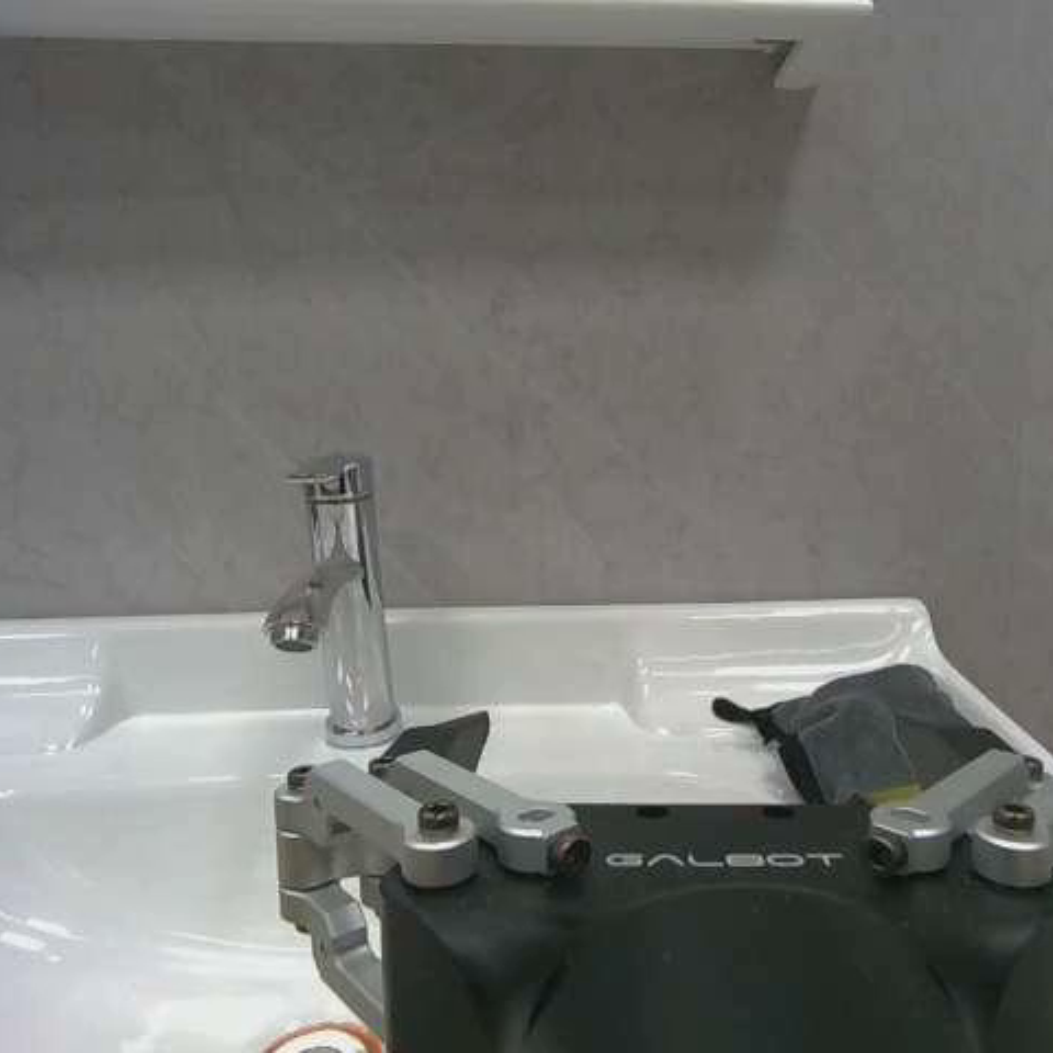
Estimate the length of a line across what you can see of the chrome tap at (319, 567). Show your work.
Physical span ≈ 18.9 cm
Endpoints: (308, 461), (339, 744)
Span in pixels = sqrt((339 - 308)^2 + (744 - 461)^2) = 285 px
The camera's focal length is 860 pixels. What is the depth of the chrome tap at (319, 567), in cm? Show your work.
Distance from the camera = focal length * physical span / span in pixels = 860 * 18.9 / 285 = 57.0 cm
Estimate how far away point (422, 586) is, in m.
0.630
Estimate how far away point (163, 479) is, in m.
0.603
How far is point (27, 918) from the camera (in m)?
0.496
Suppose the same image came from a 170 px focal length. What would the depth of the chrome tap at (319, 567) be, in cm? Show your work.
Distance from the camera = focal length * physical span / span in pixels = 170 * 18.9 / 285 = 11.3 cm
